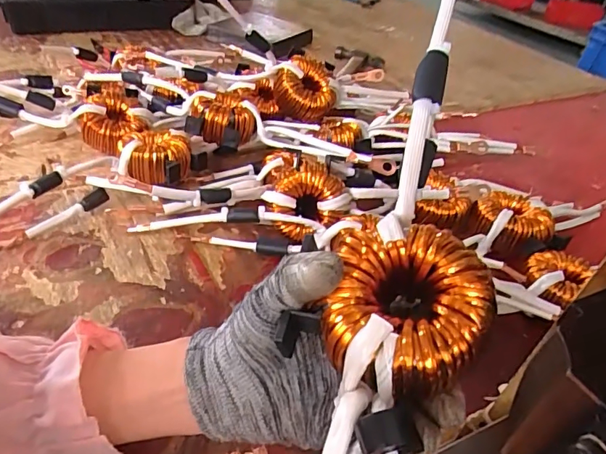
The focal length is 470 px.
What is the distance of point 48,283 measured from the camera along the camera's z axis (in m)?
0.395

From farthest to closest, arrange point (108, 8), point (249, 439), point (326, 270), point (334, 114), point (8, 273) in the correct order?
point (108, 8) > point (334, 114) > point (8, 273) > point (249, 439) > point (326, 270)

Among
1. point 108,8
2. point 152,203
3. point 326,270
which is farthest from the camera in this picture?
point 108,8

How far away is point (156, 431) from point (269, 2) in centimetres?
110.7

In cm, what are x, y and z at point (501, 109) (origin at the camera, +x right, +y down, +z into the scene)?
(32.6, -19.6, 80.6)

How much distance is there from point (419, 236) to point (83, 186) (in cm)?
40.4

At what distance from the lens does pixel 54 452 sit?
0.802 feet

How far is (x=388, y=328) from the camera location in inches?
7.62

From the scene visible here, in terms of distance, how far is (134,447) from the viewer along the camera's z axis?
30.0 centimetres

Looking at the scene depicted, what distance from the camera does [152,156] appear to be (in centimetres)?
48.7

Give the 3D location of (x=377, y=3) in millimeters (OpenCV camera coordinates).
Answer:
(183, -555, 1183)

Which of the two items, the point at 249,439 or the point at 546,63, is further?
the point at 546,63

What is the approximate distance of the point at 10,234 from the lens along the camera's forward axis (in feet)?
1.413

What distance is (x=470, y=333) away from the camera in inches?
7.73

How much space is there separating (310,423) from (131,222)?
1.002 ft

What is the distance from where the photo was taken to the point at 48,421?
0.776 feet

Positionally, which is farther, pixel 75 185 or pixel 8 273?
pixel 75 185

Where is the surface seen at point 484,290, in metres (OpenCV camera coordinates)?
(0.075, 0.027, 0.203)

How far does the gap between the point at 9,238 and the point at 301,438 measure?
346mm

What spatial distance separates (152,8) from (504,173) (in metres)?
0.701

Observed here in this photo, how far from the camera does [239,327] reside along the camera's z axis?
233 mm

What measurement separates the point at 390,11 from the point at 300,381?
1069 mm

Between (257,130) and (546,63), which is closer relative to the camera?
(257,130)
